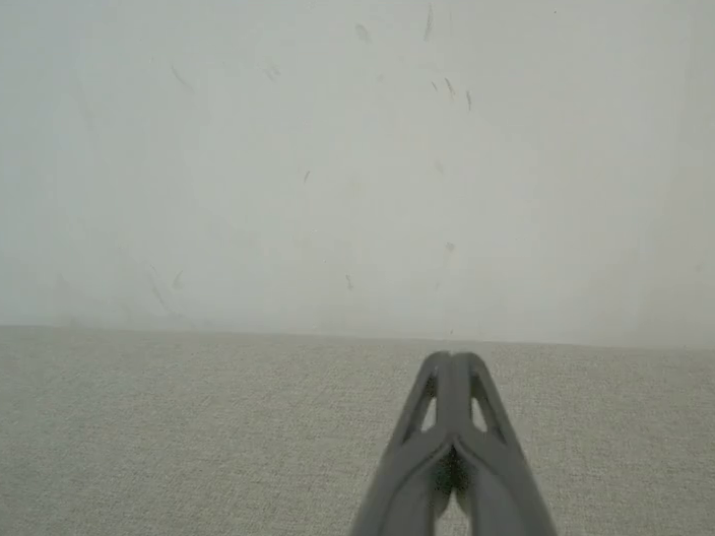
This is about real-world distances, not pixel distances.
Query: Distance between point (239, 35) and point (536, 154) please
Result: roughly 317 millimetres
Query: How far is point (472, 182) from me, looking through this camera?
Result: roughly 515 millimetres
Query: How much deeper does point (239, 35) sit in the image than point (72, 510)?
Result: roughly 236 millimetres
